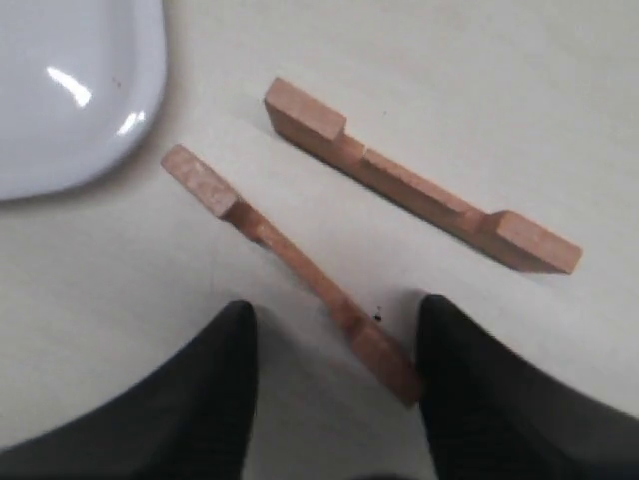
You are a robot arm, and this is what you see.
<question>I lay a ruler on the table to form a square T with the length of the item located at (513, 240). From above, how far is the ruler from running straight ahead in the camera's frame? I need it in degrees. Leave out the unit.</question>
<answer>30</answer>
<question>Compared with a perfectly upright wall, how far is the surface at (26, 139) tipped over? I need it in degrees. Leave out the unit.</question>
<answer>68</answer>
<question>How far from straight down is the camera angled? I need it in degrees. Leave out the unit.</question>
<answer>2</answer>
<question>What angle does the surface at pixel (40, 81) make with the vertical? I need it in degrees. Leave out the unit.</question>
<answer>90</answer>
